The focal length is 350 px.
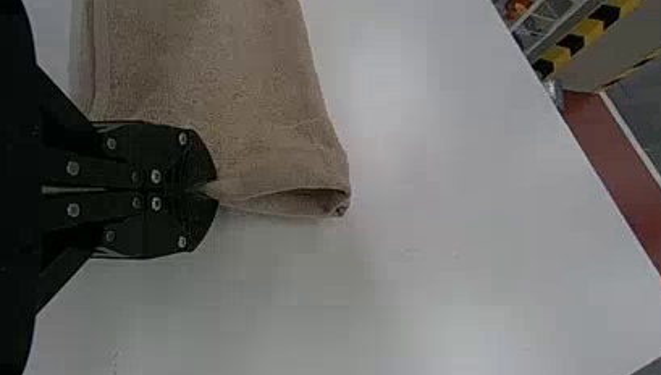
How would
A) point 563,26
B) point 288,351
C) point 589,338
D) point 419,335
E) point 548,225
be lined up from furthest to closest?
point 563,26 → point 548,225 → point 589,338 → point 419,335 → point 288,351

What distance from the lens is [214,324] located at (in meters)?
0.199

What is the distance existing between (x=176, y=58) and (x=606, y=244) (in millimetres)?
456

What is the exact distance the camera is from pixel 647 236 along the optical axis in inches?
78.01

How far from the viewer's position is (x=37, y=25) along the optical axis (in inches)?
9.42

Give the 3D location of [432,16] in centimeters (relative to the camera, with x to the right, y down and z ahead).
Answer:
(13.3, -22.2, 45.3)

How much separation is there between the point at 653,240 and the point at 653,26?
1.213 m

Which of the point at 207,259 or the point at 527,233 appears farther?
the point at 527,233

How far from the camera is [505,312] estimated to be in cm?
28.0

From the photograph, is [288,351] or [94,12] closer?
[288,351]

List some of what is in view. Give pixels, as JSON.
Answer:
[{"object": "towel", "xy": [222, 84]}]

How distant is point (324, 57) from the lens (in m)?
0.337

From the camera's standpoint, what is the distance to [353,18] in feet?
1.261

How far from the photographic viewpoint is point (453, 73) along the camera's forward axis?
411 mm

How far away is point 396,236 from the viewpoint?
274 mm

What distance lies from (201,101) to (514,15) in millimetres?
1770

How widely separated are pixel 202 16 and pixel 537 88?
0.435 metres

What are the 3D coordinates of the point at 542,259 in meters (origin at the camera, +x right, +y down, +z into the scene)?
(0.199, 0.068, 0.326)
